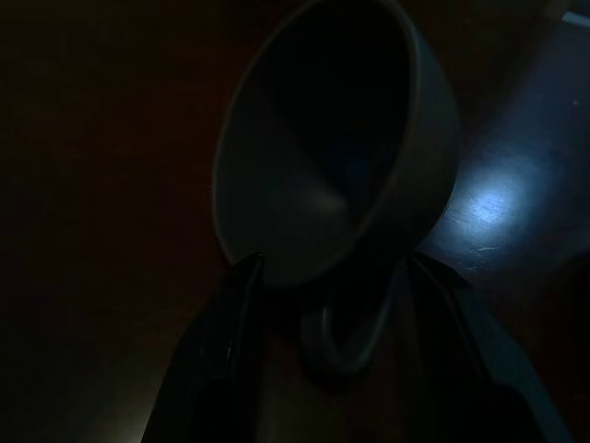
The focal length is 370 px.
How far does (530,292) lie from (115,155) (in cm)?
20.2

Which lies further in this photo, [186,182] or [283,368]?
[186,182]

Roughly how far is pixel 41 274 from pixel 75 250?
0.015 metres

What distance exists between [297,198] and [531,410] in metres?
0.101

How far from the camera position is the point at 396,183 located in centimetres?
8.6

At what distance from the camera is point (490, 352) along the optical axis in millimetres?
68

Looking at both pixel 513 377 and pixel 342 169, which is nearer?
pixel 513 377

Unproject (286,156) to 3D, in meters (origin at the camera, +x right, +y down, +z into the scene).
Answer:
(-0.004, -0.025, 0.153)

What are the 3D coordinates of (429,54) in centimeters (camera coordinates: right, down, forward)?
(3.4, -4.1, 9.4)

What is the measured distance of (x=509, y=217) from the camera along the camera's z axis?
0.167 meters

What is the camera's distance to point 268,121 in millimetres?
151

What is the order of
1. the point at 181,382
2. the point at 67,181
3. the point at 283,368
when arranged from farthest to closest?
the point at 67,181
the point at 283,368
the point at 181,382

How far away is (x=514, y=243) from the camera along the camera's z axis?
0.519 feet

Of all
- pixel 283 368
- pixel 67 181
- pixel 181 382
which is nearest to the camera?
pixel 181 382

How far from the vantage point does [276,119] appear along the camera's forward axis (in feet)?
0.496

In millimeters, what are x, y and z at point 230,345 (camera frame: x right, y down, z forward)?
(-12, 24, 70)

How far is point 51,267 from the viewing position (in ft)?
0.489

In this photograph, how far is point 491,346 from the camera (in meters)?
0.069

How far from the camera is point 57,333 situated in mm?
132

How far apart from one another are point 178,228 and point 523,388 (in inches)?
5.34

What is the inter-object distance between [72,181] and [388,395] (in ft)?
0.555

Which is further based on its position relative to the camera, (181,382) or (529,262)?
(529,262)

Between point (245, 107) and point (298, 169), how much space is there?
0.032 metres
